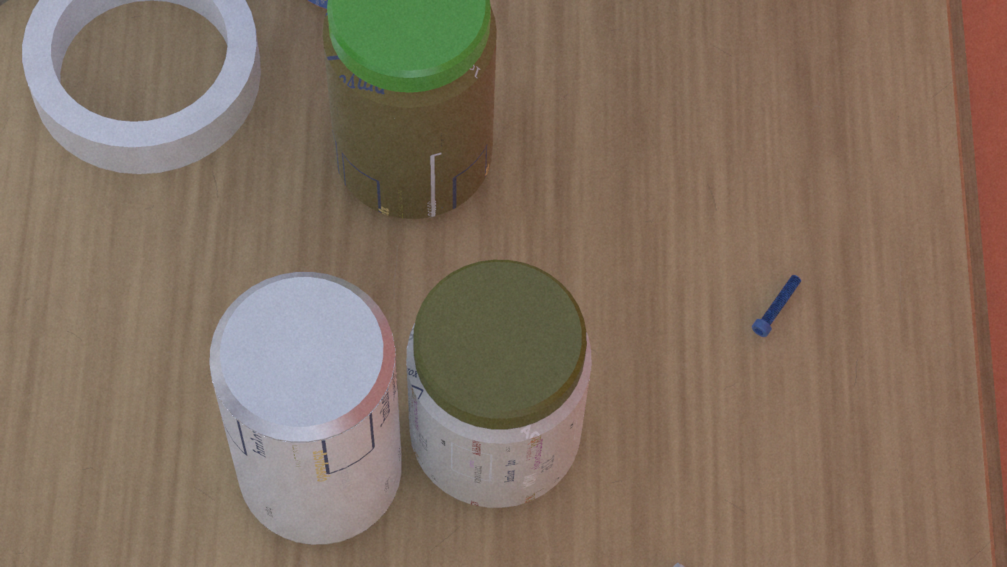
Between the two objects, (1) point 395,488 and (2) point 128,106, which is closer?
(1) point 395,488

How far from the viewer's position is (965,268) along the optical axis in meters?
0.923

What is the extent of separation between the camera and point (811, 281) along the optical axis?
3.015 ft

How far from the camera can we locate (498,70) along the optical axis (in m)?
0.960

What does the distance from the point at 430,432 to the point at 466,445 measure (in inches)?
0.76

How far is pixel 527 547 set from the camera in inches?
34.09

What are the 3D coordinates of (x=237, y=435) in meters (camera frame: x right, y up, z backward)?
(-0.096, -0.055, -0.779)

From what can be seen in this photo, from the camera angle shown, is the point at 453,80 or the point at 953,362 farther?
the point at 953,362

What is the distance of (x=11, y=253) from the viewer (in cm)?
91.6

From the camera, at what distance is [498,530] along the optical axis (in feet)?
2.850

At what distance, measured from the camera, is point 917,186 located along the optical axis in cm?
94.0

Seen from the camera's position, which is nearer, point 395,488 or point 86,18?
point 395,488

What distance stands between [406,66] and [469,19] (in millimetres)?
32

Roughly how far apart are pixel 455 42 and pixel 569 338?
4.83 inches

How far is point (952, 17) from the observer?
2042mm

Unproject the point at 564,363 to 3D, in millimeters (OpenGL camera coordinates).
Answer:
(23, -29, -794)

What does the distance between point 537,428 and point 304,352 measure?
0.312ft
